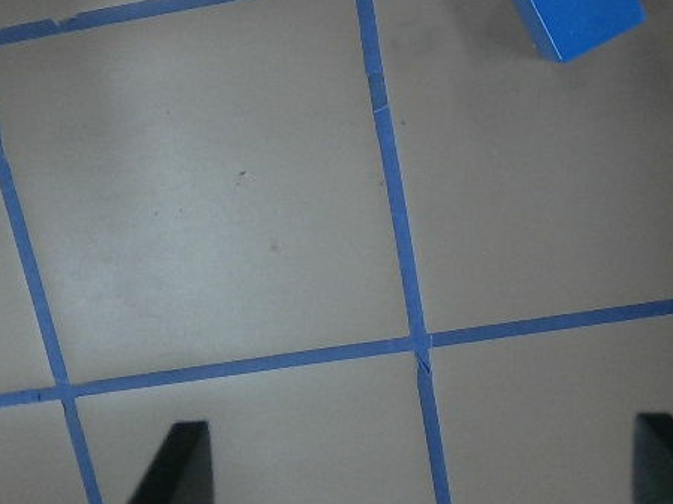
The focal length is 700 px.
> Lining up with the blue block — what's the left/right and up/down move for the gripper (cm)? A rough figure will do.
Right: 10 centimetres, up: 13 centimetres.
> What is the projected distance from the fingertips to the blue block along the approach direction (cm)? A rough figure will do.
22 centimetres.
